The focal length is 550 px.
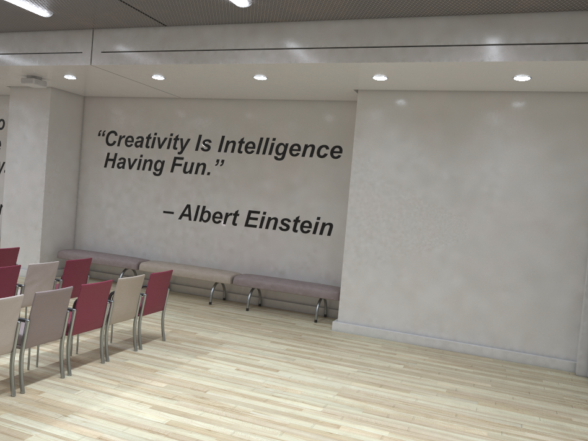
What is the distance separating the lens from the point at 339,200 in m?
8.93

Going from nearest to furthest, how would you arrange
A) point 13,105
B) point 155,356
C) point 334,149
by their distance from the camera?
point 155,356, point 334,149, point 13,105

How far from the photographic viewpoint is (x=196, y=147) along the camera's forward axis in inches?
388

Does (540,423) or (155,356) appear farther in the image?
(155,356)

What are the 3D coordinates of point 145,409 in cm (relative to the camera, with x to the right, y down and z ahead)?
(-126, 159, 465)

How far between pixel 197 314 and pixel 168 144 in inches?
134

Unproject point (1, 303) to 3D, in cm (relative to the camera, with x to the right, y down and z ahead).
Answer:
(-234, 66, 439)

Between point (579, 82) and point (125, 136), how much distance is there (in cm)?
766

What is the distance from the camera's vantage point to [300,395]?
208 inches

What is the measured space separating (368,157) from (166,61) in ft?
10.1

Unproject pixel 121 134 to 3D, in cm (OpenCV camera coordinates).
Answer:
(-329, -163, 1045)

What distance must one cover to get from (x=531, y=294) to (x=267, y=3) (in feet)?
16.0

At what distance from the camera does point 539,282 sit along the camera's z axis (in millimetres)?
7102

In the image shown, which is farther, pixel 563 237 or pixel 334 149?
pixel 334 149

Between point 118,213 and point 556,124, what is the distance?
764cm

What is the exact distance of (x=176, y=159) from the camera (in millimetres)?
10017

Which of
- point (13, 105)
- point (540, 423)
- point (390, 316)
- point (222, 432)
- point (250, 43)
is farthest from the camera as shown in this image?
point (13, 105)

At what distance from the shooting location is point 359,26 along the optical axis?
635 centimetres

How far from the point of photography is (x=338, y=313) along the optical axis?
806cm

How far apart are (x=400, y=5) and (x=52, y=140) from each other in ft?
23.2

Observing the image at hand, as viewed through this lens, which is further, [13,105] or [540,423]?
[13,105]

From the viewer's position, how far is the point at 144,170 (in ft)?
33.7

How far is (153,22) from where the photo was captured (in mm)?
7156
